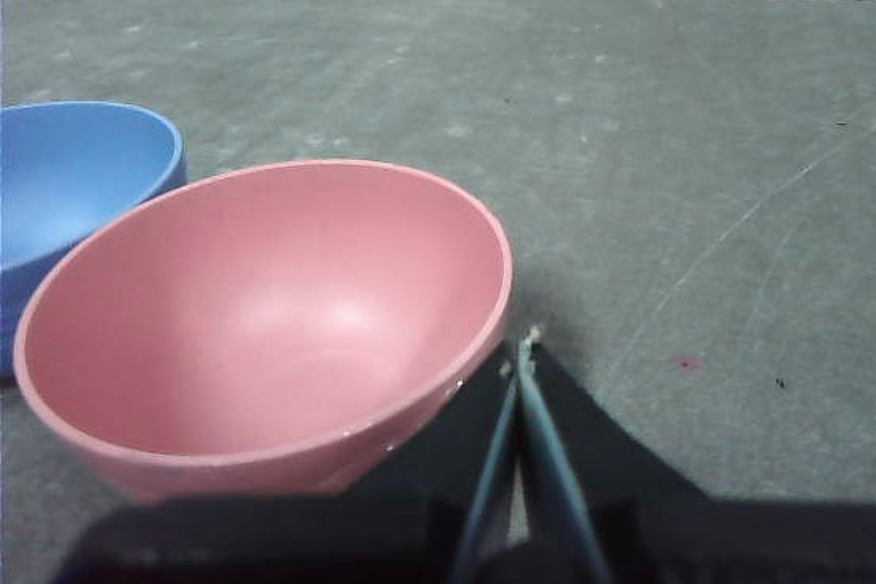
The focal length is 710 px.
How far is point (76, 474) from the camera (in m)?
0.256
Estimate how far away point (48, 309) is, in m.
0.223
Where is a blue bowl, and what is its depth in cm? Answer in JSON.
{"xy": [83, 160], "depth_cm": 35.1}
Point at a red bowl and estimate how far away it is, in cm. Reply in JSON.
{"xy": [262, 326], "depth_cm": 29.3}
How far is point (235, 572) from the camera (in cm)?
5.3
